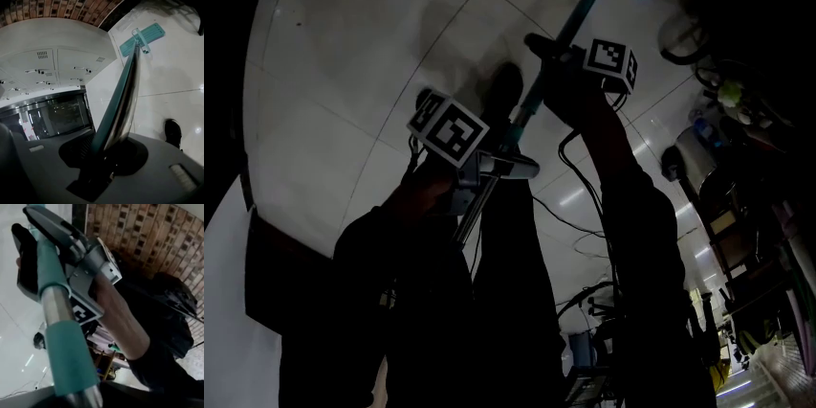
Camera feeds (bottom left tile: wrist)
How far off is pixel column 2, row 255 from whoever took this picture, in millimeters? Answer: around 350 millimeters
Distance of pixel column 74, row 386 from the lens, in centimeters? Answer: around 6 centimeters
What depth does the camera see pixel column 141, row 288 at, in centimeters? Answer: around 59 centimeters
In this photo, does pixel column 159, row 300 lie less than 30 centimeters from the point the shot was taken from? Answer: no
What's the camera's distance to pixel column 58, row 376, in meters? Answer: around 0.07 meters
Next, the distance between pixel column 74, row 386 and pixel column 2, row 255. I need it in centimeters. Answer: around 59 centimeters
